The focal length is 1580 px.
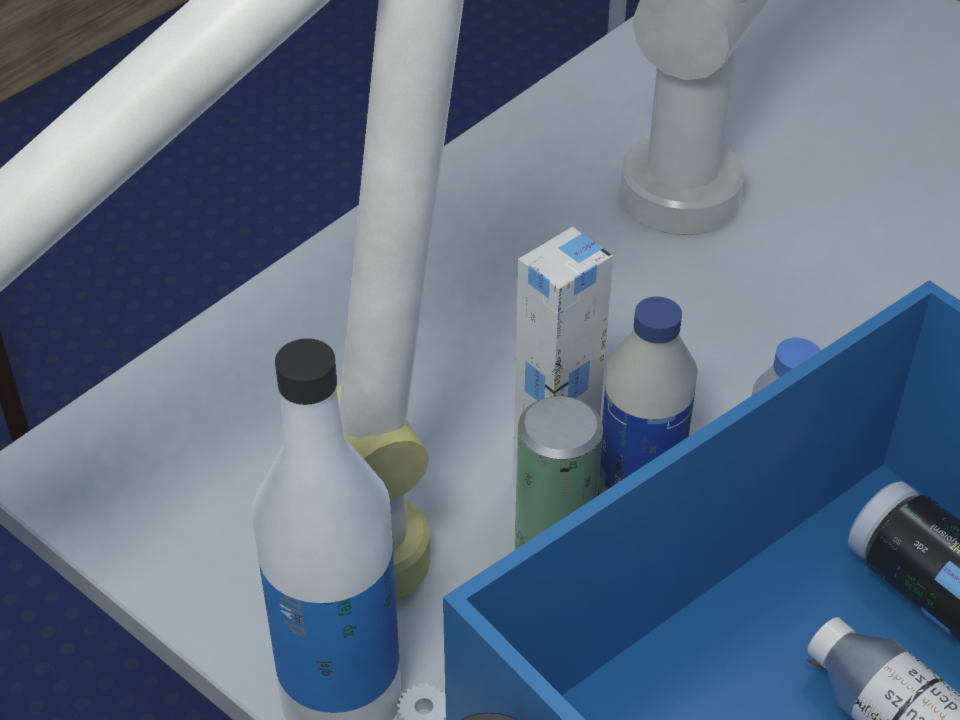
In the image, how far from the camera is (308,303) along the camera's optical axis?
1256mm

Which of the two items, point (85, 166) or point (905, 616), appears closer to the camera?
point (85, 166)

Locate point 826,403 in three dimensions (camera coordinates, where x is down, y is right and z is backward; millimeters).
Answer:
(28, 220, -1007)

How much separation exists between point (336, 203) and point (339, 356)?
1447mm

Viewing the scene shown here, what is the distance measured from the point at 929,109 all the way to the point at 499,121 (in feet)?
1.285

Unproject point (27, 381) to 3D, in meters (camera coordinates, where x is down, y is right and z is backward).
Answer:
(0.032, -0.669, -2.340)

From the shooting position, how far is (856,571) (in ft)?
3.498

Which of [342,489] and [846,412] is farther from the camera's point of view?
[846,412]

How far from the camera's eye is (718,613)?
3.418ft

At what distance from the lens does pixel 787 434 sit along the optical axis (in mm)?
995

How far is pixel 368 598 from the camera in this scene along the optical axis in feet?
2.890

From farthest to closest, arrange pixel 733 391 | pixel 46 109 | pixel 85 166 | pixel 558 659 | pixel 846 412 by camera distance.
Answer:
pixel 46 109, pixel 733 391, pixel 846 412, pixel 558 659, pixel 85 166

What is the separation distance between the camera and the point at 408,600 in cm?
105.3

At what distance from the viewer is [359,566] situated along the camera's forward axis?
2.810 feet

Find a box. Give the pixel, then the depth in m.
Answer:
(561, 323), 0.984 m

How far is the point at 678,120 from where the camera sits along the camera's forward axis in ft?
4.130

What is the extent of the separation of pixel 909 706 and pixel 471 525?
1.051 ft

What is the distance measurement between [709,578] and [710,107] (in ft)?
1.315
